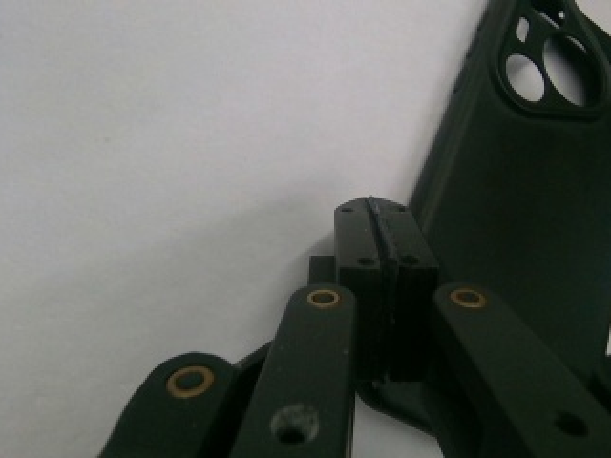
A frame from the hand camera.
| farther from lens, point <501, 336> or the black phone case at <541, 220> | the black phone case at <541, 220> |
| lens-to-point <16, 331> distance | 0.089 m |
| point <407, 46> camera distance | 0.138 m |
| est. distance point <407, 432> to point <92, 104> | 0.113 m |
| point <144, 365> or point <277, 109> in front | point <144, 365> |
